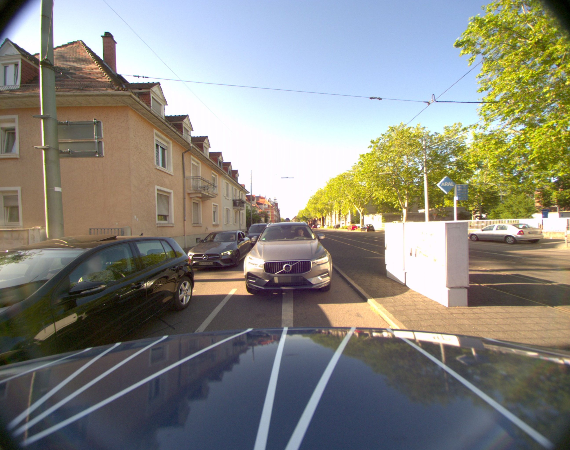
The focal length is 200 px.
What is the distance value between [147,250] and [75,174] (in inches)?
386

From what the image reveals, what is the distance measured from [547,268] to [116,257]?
11042mm

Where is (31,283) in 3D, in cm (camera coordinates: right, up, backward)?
(-349, -77, -274)

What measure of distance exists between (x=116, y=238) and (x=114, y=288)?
8.74 metres

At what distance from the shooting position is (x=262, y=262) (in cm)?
405

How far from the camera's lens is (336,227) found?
6450 centimetres

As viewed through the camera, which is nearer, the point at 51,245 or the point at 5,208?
the point at 51,245

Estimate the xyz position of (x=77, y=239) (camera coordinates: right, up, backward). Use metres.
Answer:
(-9.66, -0.56, -9.27)

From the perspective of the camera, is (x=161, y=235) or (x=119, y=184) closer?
(x=119, y=184)

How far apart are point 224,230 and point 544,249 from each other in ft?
81.7

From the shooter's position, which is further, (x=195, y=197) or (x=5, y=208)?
(x=195, y=197)

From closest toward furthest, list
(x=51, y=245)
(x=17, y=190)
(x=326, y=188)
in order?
(x=51, y=245) → (x=17, y=190) → (x=326, y=188)

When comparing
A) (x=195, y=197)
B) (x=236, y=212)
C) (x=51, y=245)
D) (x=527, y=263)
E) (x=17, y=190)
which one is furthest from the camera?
(x=236, y=212)

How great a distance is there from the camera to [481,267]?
6.57m

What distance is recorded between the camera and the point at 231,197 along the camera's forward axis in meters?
25.6

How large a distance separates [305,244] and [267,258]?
1.47m

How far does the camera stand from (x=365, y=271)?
21.5 ft

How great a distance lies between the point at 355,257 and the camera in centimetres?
915

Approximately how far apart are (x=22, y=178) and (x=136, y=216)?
5218mm

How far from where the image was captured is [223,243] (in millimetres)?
9545

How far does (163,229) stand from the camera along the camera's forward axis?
38.2ft

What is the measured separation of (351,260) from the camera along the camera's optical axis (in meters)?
8.30

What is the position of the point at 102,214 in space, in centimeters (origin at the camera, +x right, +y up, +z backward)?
(-848, 60, -923)
